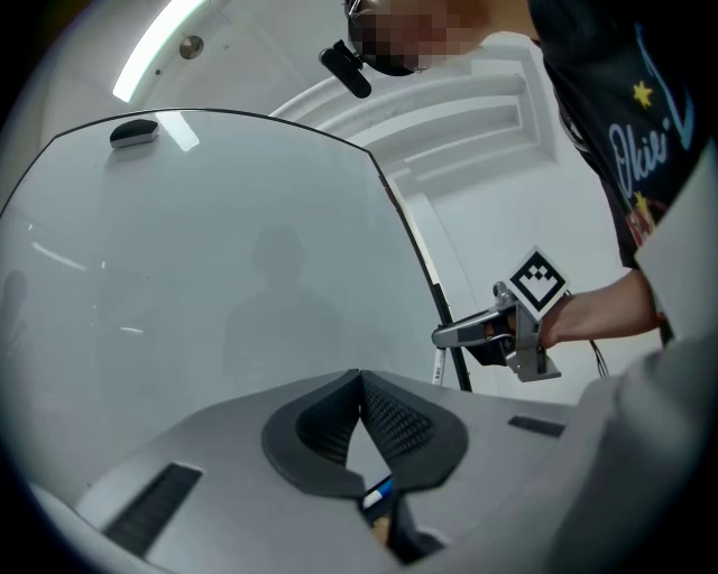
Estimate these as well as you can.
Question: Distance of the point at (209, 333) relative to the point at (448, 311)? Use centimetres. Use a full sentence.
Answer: The 3D distance between the point at (448, 311) and the point at (209, 333) comes to 48.7 cm.

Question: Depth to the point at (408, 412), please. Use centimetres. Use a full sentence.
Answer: The camera is separated from the point at (408, 412) by 6.0 cm.

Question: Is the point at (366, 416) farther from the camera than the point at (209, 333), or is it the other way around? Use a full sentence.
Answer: In this photo, of the point at (366, 416) and the point at (209, 333), the more distant one is the point at (209, 333).

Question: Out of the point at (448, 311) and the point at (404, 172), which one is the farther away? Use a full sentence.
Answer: Given the point at (448, 311) and the point at (404, 172), the farther one from the lens is the point at (404, 172).

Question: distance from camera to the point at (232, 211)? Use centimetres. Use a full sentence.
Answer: The camera is separated from the point at (232, 211) by 22.0 cm.

